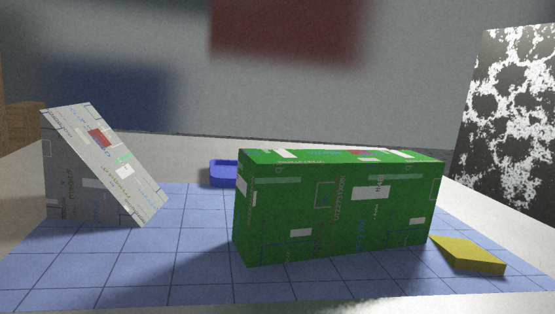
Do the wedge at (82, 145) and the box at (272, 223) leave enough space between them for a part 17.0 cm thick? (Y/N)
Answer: N
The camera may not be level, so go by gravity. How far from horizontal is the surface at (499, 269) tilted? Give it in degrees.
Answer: 90
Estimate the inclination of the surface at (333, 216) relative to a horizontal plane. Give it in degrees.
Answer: 90
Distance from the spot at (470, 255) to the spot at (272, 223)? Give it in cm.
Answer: 19.0
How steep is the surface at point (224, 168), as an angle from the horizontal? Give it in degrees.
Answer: 1
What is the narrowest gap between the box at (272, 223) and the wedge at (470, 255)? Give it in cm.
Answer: 0.9
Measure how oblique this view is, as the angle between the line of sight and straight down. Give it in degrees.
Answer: 76
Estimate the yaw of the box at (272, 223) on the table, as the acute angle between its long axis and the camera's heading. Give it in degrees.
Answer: 66
